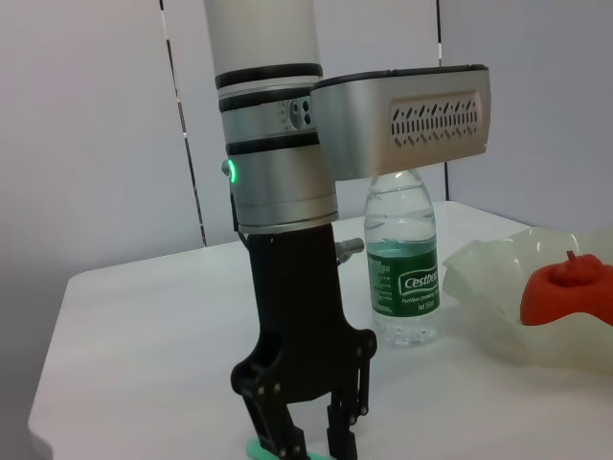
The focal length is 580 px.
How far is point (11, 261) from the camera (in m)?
0.84
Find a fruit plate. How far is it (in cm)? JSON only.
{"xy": [488, 273], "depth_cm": 55.3}
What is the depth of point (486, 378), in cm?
44.4
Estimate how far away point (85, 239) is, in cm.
86.3
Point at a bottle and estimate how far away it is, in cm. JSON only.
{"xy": [398, 222], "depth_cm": 47.8}
